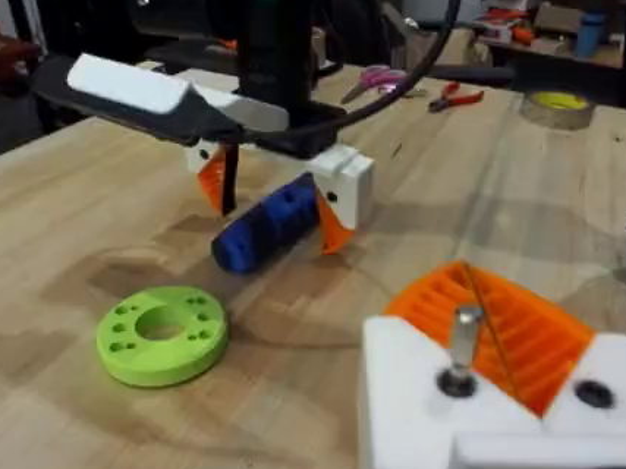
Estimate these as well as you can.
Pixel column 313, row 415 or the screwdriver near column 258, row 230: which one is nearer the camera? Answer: Pixel column 313, row 415.
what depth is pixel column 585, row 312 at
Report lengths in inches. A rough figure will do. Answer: Roughly 17 in.
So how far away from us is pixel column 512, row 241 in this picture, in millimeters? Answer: Roughly 518 mm.
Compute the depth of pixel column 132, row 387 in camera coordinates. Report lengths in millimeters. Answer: Roughly 360 mm.
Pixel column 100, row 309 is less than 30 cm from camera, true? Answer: No.
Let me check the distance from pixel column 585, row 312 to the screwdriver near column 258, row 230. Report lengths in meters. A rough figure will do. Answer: Roughly 0.28 m.
